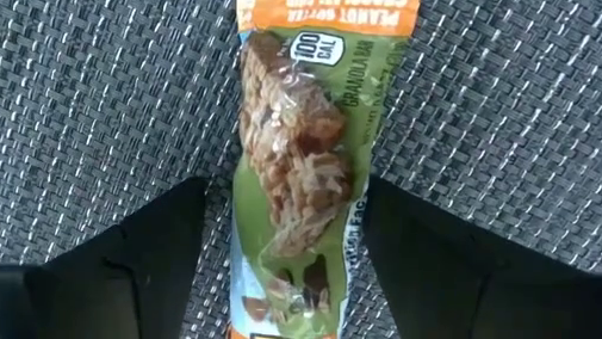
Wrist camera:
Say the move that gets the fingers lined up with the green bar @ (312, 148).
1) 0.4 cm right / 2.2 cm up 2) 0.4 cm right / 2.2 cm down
1
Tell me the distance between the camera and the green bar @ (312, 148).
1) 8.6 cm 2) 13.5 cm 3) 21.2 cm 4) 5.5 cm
1
